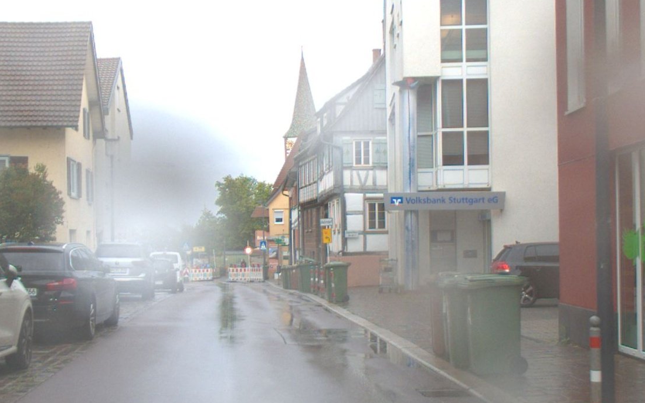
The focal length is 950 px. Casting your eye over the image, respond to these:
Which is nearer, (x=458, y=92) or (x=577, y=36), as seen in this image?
(x=577, y=36)

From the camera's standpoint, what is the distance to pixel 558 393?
925 cm

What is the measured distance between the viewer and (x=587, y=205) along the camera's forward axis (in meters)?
13.1

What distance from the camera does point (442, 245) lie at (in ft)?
98.6

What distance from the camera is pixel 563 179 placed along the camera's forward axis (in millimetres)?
14204

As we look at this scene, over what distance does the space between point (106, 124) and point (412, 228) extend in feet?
91.3

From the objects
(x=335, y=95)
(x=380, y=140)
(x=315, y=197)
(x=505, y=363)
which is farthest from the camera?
(x=315, y=197)

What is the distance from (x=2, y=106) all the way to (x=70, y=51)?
4.50 metres

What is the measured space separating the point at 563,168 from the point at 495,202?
13232mm

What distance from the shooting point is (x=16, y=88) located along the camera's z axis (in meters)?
39.3

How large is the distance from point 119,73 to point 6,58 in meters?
13.5

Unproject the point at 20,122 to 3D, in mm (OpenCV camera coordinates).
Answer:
(-12210, -3030, 37679)

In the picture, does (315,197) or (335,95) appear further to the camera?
(315,197)

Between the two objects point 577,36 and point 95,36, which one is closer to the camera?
point 577,36

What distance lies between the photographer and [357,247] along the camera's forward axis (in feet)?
140

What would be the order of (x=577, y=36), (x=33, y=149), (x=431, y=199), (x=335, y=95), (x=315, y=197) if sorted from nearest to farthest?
(x=577, y=36)
(x=431, y=199)
(x=33, y=149)
(x=335, y=95)
(x=315, y=197)

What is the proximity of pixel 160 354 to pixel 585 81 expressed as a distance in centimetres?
695

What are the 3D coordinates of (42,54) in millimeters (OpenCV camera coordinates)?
(-12326, -6155, 41242)

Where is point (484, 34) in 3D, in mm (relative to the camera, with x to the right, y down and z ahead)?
(4681, -4638, 28128)

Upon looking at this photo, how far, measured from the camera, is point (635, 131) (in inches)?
446

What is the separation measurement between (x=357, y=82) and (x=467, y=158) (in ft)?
63.8

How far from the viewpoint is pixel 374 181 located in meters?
42.9

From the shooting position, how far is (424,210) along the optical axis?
30.2 m
